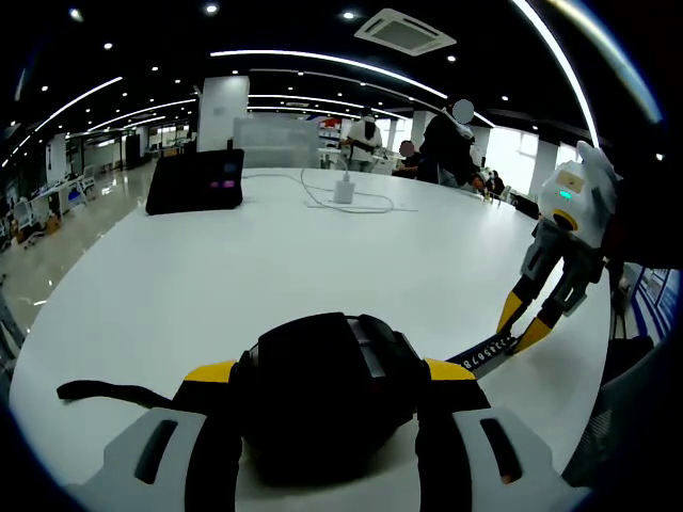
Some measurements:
[request] If I'm looking through this camera, how far away is the tape measure case at 326,396 in centimetres? No need to be exact. Just the number.
[reply] 6
[request] how far past the point at 367,283 is the point at 224,126, depth-wise
Measure in centimetres. No need to be exact. Just the number.
[reply] 326
[request] In this picture, how far from the camera is the point at 508,182 in centimetres? No need to be exact. Just the number.
[reply] 427
[request] am i right that the point at 386,205 is further from camera than the point at 212,349
[reply] yes
[request] So how far away from us is the point at 444,192 in this picture in centimetres? No need to be exact. Just the number.
[reply] 107
[request] Where along the depth axis is the point at 344,237, counting from the camera in centimetres? No need to be exact. Just the number.
[reply] 37
